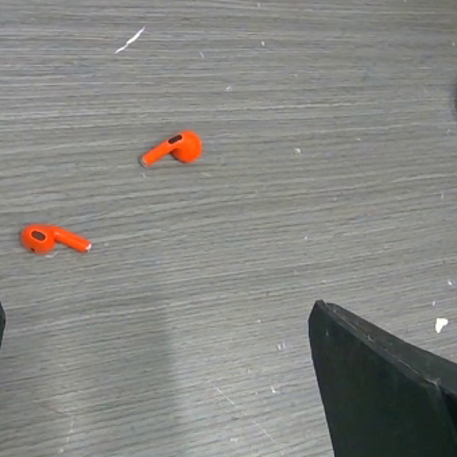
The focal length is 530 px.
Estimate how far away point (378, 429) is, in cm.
10.4
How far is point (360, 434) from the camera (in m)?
0.113
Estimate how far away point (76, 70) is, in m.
0.278
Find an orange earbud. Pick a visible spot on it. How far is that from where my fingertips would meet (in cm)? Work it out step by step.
Where the fingertips would meet: pixel (154, 310), depth ≈ 14.9 cm
Orange earbud: pixel (41, 237), depth ≈ 24.2 cm
Ahead = object depth − fingertip depth = 24.2 − 14.9 = 9.3 cm
Right of the fingertips ≈ -5.3 cm
Down from the fingertips ≈ -2.3 cm
Distance = √(ahead² + right² + down²) = √(9.3² + (-5.3)² + (-2.3)²) = 10.9 cm
